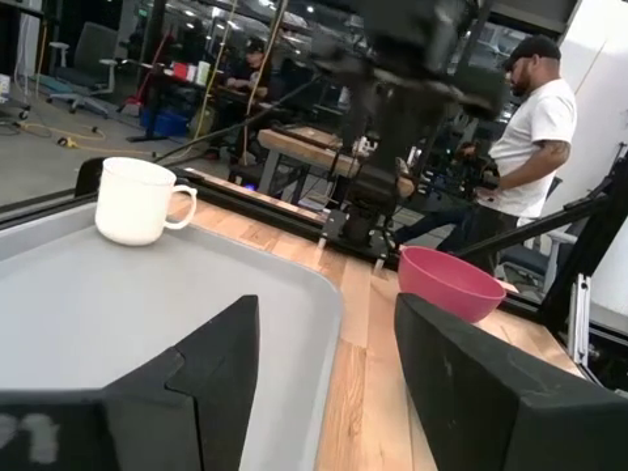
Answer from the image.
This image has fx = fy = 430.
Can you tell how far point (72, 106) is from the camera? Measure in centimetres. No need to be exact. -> 417
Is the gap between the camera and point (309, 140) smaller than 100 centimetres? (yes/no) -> No
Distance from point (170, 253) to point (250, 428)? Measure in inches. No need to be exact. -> 11
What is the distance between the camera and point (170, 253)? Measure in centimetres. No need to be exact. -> 54
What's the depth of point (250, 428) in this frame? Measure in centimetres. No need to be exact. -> 32
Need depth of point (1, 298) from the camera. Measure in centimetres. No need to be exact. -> 35
